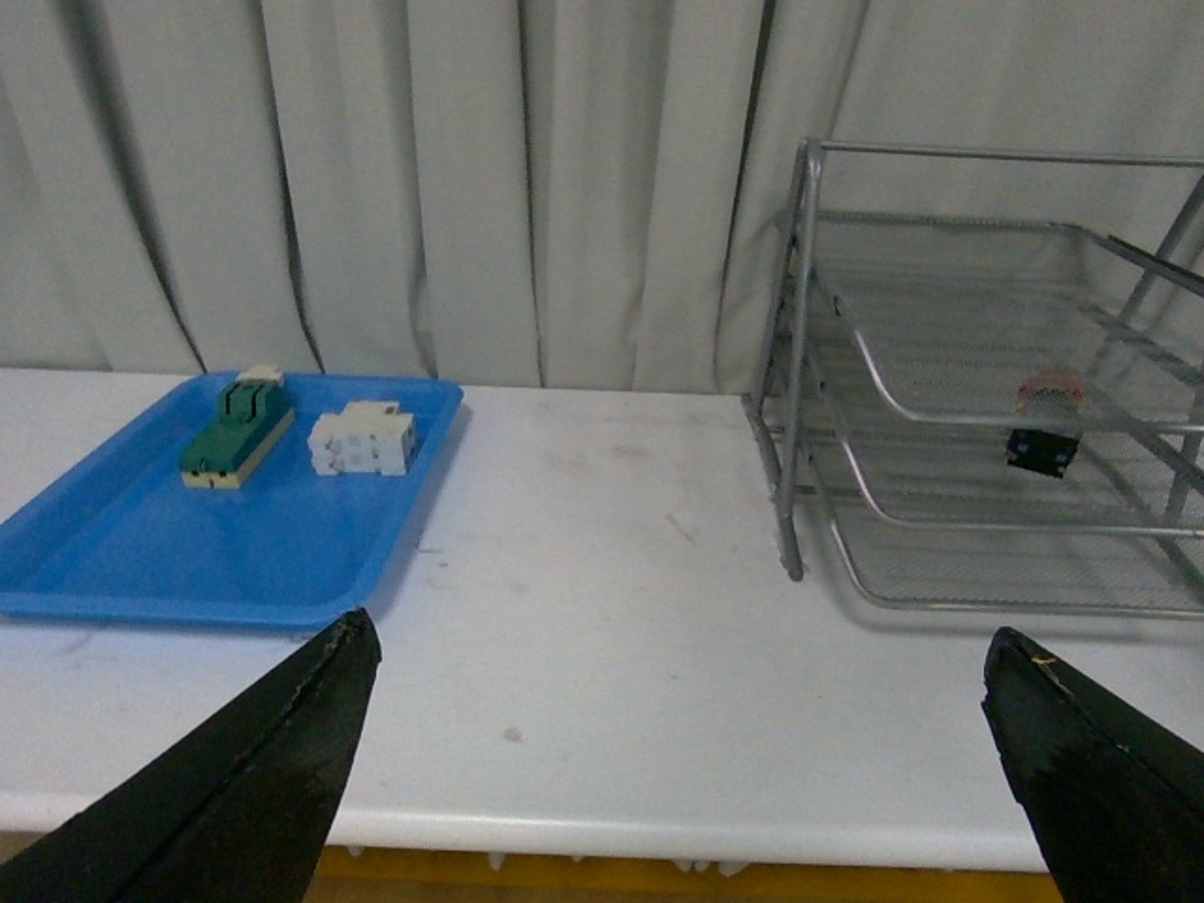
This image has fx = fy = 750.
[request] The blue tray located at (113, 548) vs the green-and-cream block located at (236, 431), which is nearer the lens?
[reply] The blue tray.
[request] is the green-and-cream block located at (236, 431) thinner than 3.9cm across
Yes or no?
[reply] No.
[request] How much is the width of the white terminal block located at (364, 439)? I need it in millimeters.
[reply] 86mm.
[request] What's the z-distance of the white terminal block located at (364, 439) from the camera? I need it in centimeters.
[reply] 60.2cm.
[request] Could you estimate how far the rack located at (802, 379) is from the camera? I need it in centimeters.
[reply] 51.9cm.
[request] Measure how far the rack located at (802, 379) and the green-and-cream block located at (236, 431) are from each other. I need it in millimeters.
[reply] 450mm.
